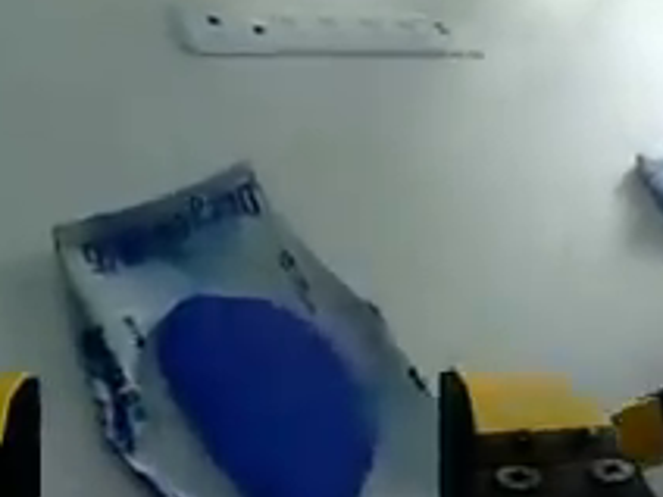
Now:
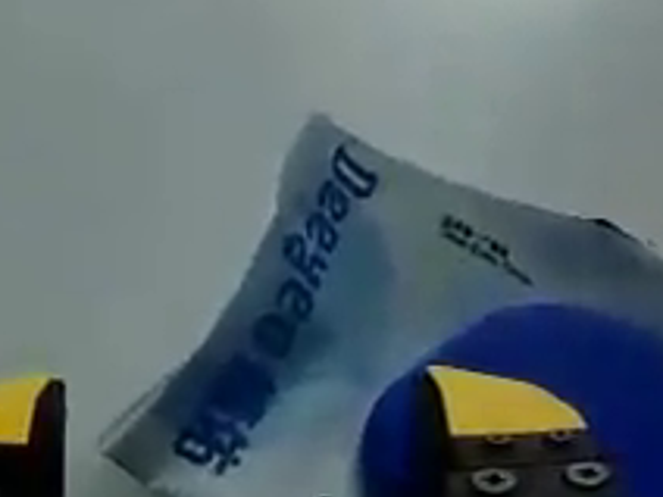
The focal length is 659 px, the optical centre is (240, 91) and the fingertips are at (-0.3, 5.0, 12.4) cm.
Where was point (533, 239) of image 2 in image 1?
[328, 292]
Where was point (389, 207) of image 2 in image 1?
[255, 226]
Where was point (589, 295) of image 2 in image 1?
[342, 340]
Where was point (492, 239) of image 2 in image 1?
[303, 276]
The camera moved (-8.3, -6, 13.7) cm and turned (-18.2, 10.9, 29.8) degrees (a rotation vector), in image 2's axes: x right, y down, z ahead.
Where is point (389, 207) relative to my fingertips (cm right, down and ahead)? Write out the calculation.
Match in image 1: (255, 226)
Lens distortion: small
Corrected for the turn = (255, 226) rotated by (18.2, -10.9, -29.8) degrees = (145, 31)
Parallax in x = 145 - 389 = -244 px
Pixels from centre = 145 - 240 = -95 px
Depth = (focal length * move right - pixels from centre * move ahead) / parallax = (659 * (-8.3) - (-95) * 13.7) / (-244) = (-5469.7 - (-1301.5)) / (-244) = -4168.2 / (-244) = 17.1 cm
Right of the camera: about 4.0 cm
Down from the camera: about 3.1 cm
From the fingertips = (right, down, depth) - fingertips = (4.0, 3.1, 17.1) - (-0.3, 5.0, 12.4) = (4.3, -1.9, 4.7) cm
Between the fingers? no
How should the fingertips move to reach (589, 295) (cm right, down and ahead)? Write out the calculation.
Match in image 1: (342, 340)
Lens distortion: too large to triangulate
Depth: about 16.4 cm
Right of the camera: about 10.1 cm
Down from the camera: about 5.9 cm
From the fingertips = (right, down, depth) - fingertips = (10.1, 5.9, 16.4) - (-0.3, 5.0, 12.4) = (10.4, 0.9, 4.0) cm
Between the fingers? no
